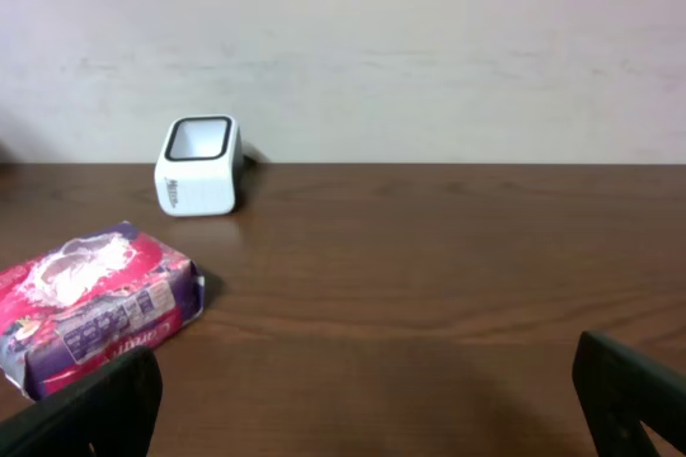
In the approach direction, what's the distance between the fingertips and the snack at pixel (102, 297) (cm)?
It's 16.1 cm.
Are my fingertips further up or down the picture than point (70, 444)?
In the picture, the fingertips appear further up.
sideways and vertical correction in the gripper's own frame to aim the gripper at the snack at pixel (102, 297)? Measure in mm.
Move the gripper 175 mm to the left and 89 mm down.
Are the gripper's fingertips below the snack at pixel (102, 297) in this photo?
Yes.
